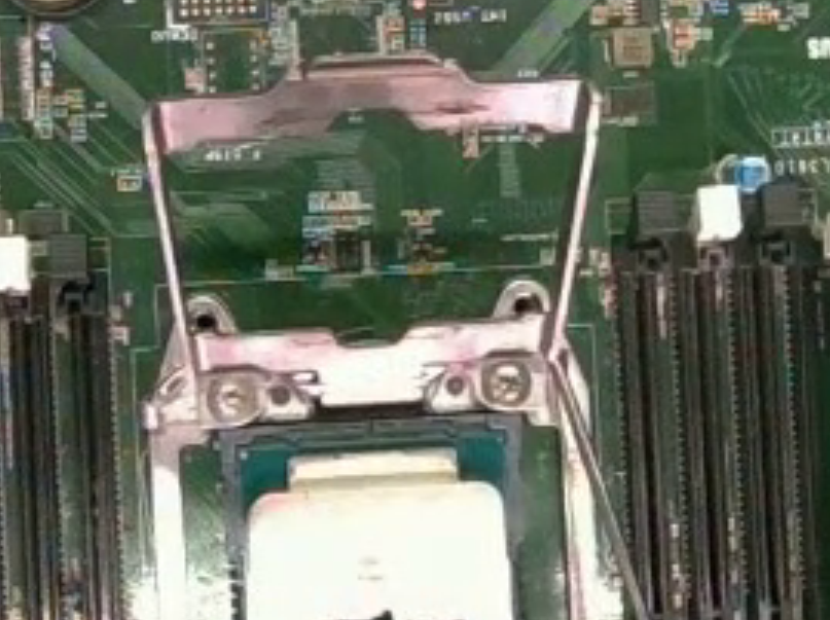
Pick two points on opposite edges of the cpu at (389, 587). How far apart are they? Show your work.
Real size ≈ 4.5 cm
Endpoints: (245, 597), (513, 580)
Size in pixels = √((513 − 245)² + (597 − 580)²) = 269 px
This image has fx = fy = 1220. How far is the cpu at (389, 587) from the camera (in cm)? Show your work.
Depth = focal length × real size / size in pixels = 1220 × 4.5 / 269 = 20.4 cm
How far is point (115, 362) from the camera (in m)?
0.212
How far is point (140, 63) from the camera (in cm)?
21.4
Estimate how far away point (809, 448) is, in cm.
20.9
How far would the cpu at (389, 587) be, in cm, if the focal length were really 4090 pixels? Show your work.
Depth = focal length × real size / size in pixels = 4090 × 4.5 / 269 = 68.4 cm
